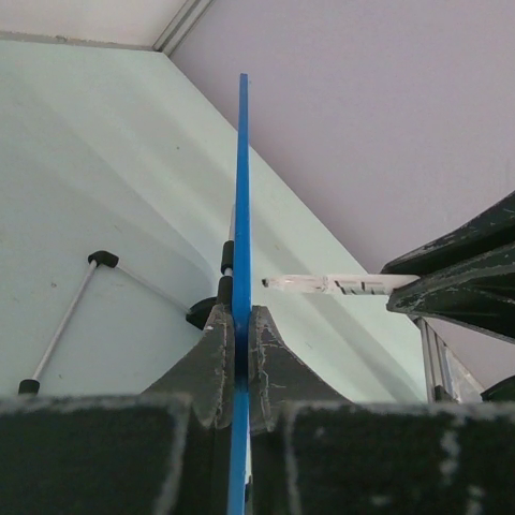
If this photo were rotated 90 degrees counterclockwise, would the marker @ (339, 283) end up above or below the blue strip @ (241, 299)? above
If a crop box centered on the blue strip @ (241, 299) were slid until it was centered on the marker @ (339, 283), would it slide right or left? right
